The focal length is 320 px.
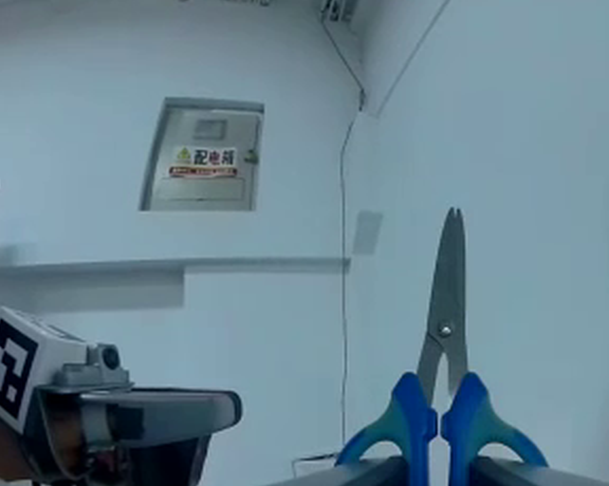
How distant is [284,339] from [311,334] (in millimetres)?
111

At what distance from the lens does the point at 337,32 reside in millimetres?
1875

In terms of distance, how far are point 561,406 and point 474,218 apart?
0.462 m

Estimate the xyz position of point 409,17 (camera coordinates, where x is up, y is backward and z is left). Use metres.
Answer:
(0.941, -1.174, -0.344)

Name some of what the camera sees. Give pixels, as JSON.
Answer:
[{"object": "scissors", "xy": [445, 406]}]

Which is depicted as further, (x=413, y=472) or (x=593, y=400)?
(x=593, y=400)

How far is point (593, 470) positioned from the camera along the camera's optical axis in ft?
0.880

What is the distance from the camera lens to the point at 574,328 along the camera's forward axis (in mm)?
361

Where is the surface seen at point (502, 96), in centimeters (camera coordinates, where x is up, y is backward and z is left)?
(34.9, -59.6, -40.1)

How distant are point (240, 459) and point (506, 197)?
127.3cm

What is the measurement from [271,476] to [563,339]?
1.187 metres

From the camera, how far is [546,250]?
44.1 centimetres

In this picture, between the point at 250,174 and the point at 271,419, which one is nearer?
the point at 271,419

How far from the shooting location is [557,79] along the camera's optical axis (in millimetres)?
439

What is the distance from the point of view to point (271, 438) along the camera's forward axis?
1.146 meters

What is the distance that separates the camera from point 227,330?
4.211 ft

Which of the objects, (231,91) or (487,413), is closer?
(487,413)

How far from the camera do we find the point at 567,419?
0.341 metres
